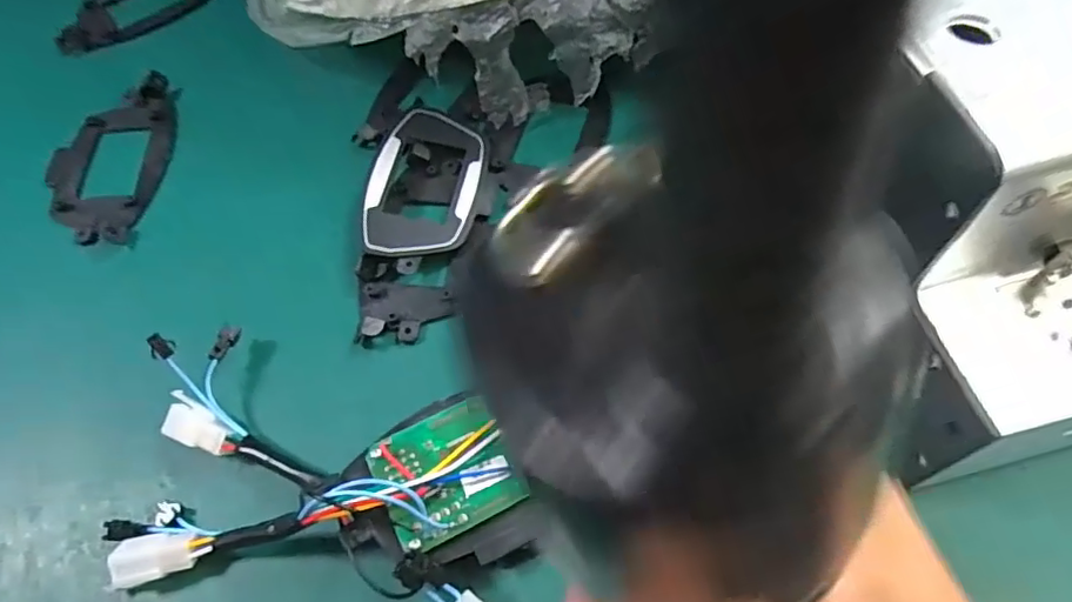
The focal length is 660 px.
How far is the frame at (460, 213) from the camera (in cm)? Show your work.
Endpoints: (424, 107), (424, 255)
True size ≈ 8.2 cm
Apparent size = 255 - 107 = 148 px
Depth = focal length · true size / apparent size = 660 · 8.2 / 148 = 36.6 cm
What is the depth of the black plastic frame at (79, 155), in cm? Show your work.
Endpoints: (161, 73), (76, 242)
True size ≈ 11.2 cm
Apparent size = √((161 - 76)² + (242 - 73)²) = 189 px
Depth = focal length · true size / apparent size = 660 · 11.2 / 189 = 39.1 cm
